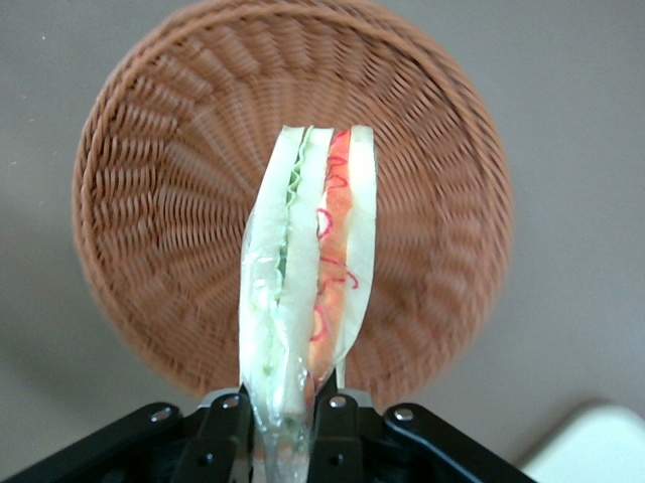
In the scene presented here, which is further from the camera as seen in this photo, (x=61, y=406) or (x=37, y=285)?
(x=61, y=406)

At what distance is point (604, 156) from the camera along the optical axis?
0.291m

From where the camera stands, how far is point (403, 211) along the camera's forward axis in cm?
29.1

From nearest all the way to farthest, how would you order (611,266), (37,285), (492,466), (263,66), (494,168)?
(492,466)
(494,168)
(263,66)
(611,266)
(37,285)

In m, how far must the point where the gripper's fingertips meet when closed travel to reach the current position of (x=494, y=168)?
0.172

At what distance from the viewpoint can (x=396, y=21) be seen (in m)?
0.225

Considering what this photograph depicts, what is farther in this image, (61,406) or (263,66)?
(61,406)

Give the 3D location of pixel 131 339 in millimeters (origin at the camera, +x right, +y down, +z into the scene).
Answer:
(-141, 68, 283)

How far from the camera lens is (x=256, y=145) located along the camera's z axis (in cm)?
29.1

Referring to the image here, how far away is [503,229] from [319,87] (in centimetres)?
15.9

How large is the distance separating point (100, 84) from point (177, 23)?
0.346ft

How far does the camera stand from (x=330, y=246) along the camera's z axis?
14.3 centimetres

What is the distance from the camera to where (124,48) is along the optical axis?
0.291 metres

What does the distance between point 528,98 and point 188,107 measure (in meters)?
0.247

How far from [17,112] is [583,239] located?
0.454 m

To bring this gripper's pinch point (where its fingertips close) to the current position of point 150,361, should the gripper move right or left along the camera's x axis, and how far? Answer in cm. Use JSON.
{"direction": "left", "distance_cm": 11.6}

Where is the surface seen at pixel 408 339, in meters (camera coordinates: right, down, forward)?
(0.062, 0.069, 0.291)

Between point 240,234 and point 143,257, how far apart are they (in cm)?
7.6

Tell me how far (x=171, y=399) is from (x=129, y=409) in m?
0.042

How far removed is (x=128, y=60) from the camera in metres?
0.239

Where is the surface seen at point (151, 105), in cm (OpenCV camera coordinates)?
(-11.7, -9.6, 26.3)

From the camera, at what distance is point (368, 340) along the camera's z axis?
0.310m

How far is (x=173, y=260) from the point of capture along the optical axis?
1.019 feet

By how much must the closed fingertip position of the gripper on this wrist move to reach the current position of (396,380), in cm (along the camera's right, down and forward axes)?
(6.3, 4.4, 11.6)

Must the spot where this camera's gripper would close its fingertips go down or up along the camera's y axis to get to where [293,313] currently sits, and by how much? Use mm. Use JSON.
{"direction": "up", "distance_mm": 30}

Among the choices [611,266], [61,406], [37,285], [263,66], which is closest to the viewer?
[263,66]

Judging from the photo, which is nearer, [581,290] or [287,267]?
[287,267]
